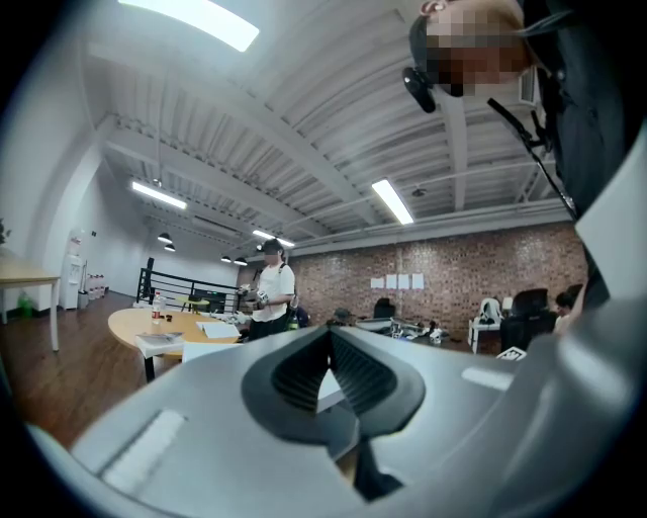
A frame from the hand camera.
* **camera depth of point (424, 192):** 5.2 feet
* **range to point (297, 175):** 7.5 feet
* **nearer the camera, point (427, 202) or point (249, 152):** point (249, 152)
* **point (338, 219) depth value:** 11.8 feet
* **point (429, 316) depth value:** 7.6 feet
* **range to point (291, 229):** 13.7 feet
